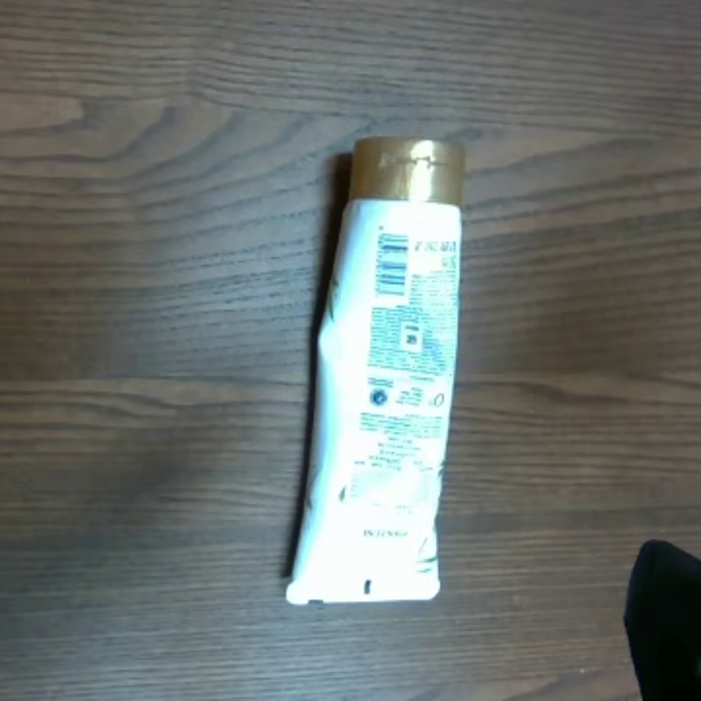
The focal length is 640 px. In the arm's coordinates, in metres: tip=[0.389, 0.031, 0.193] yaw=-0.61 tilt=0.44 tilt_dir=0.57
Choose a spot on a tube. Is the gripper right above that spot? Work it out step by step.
Tube: at (365, 561)
Going straight down, the gripper lands at: (209, 403)
Offset right in the picture ≈ 0.069 m
Offset up in the picture ≈ -0.071 m
Picture right, in the arm's axes = (cos(yaw), sin(yaw)) = (cos(-0.61), sin(-0.61)) = (0.820, -0.573)
Picture up, in the arm's axes = (-sin(yaw), cos(yaw)) = (0.573, 0.820)
Move = offset right × picture right + offset up × picture up = 0.069 × (0.820, -0.573) + (-0.071) × (0.573, 0.820) = (0.016, -0.098) m
New position = tip + move = (0.389, 0.031) + (0.016, -0.098) = (0.405, -0.067) m
Distance to move = √(0.016² + (-0.098)²) = 0.099 m
Lined up (within 0.02 m)? 0.099 ≥ 0.02, so no
